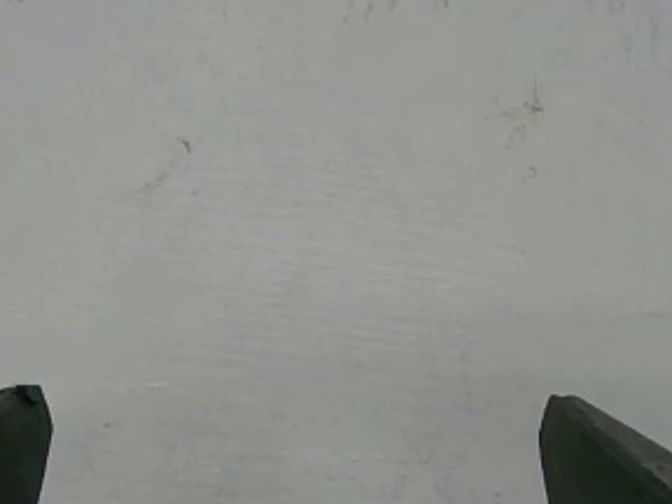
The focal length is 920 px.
what is distance of the surface at <241, 463> to the camera
Tell me briefly.
Estimated at 20.3 centimeters.
Give me the depth of the surface at <456, 467>. Tell me briefly.
Estimated at 20.4 centimeters.
the depth at the surface at <526, 45>? Tell me briefly.
About 26.6 centimeters.
What's the distance from my viewpoint to the surface at <458, 449>? Answer in a sentence.
I'd estimate 20.6 centimeters.
distance from camera to the surface at <269, 281>? Answer in a sentence.
It's 22.6 centimeters away.
